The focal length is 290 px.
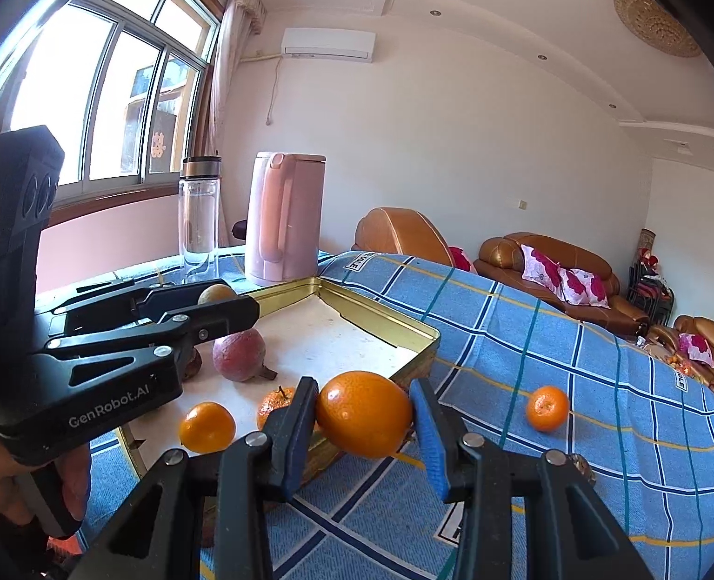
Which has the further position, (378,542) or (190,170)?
(190,170)

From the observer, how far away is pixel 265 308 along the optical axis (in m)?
0.34

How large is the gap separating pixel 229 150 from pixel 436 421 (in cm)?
275.7

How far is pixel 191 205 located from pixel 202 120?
205.7 cm

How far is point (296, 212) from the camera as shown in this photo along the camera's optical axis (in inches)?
16.97

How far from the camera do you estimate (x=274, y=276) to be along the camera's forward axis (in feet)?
1.51

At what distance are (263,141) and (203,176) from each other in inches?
89.47

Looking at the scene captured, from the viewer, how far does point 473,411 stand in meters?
0.24

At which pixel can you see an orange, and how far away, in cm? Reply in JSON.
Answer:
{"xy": [363, 413], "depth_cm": 9.6}

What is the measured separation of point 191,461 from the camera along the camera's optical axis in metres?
0.06

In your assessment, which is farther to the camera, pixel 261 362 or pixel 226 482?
pixel 261 362

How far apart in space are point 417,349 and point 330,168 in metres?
2.34

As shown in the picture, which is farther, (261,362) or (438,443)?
(261,362)

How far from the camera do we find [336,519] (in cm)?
13.3

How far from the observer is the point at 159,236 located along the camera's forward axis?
1.44m

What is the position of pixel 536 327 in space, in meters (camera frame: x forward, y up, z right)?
(0.347, -0.050, 0.256)

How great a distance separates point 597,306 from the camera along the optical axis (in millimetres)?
1999

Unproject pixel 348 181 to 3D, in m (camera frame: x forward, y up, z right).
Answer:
(2.381, 0.956, -0.079)
